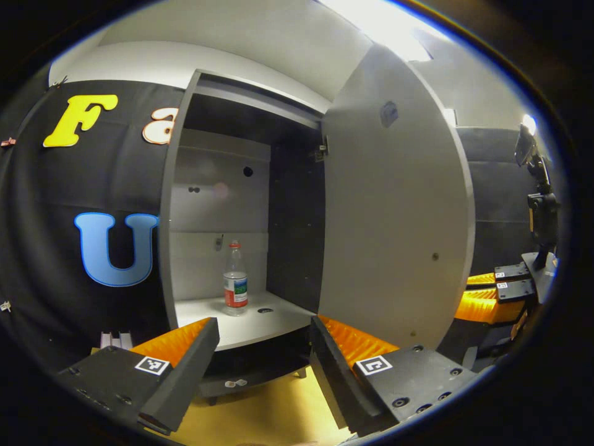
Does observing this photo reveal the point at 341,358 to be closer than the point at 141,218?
Yes

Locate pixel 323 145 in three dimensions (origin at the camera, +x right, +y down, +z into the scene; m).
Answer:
(0.079, -0.233, 0.490)

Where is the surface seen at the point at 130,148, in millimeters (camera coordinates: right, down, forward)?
(-629, -343, 512)

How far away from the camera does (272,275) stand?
687mm

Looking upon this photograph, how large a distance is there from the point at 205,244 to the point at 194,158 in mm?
317

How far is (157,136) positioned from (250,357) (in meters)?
1.013

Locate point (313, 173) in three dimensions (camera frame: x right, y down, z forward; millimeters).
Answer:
(49, -157, 543)

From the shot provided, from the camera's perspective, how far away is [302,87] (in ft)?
4.511

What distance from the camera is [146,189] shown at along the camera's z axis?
572mm

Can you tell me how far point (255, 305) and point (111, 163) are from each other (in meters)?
0.788

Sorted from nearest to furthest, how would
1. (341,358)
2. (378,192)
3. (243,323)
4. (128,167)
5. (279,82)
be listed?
(341,358) < (378,192) < (243,323) < (128,167) < (279,82)

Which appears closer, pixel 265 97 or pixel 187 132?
pixel 265 97

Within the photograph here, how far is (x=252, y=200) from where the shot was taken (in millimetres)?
672

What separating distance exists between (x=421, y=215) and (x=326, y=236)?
0.243 m

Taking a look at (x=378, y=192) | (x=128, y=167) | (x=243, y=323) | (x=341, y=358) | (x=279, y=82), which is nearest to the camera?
(x=341, y=358)

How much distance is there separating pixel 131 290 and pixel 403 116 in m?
1.001

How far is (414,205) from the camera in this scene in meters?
0.321

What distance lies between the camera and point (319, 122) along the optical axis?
504 mm

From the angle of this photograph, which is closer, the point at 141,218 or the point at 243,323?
the point at 243,323

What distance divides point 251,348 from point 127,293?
0.513m

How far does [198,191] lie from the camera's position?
551mm

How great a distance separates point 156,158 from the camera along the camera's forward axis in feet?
1.960

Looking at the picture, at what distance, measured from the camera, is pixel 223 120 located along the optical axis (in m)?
0.463
